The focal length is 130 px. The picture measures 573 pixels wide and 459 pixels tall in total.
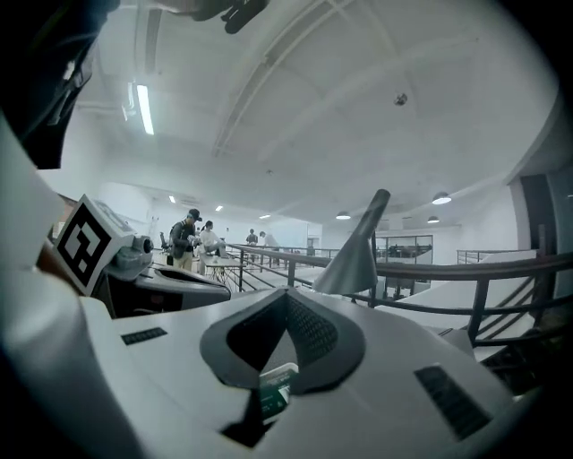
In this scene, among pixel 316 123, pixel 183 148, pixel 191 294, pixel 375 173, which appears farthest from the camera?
pixel 375 173

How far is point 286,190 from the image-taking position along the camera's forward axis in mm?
4326

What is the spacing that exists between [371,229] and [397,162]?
4.116m

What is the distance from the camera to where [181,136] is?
7.965 ft

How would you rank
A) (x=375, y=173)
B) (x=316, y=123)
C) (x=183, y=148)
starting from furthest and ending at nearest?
(x=375, y=173)
(x=183, y=148)
(x=316, y=123)

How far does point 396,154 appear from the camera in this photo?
2.628 meters

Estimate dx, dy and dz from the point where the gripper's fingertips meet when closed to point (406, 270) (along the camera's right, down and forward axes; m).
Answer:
(0.659, 0.185, 0.480)

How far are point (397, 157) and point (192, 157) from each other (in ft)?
17.725

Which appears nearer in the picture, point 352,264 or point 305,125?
point 352,264

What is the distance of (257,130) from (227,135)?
68.5 centimetres

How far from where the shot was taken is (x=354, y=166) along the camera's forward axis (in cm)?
344.2

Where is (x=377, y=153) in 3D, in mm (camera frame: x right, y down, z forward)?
(2281, -1849, 2823)

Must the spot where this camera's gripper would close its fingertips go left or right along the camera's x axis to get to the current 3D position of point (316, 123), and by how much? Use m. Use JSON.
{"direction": "right", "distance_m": 0.612}

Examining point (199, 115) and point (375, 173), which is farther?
point (375, 173)

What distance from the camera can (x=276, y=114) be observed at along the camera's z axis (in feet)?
7.255

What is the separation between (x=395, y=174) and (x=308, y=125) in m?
2.920

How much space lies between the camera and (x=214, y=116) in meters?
2.064

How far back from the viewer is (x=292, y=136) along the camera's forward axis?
109.20 inches

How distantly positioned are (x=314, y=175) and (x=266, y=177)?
4.950 ft

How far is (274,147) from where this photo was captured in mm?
3103

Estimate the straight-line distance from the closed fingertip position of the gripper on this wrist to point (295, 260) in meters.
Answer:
1.212

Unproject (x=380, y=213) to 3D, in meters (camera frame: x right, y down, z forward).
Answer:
(0.245, -0.034, 0.313)

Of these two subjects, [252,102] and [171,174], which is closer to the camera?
[252,102]

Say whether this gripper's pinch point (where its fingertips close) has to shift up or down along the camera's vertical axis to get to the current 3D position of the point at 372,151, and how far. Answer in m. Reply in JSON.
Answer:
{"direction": "up", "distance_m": 1.922}

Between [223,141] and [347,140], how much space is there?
2.909m

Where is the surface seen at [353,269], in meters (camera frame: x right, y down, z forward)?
(0.138, 0.088, 0.260)

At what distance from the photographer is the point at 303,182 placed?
4229mm
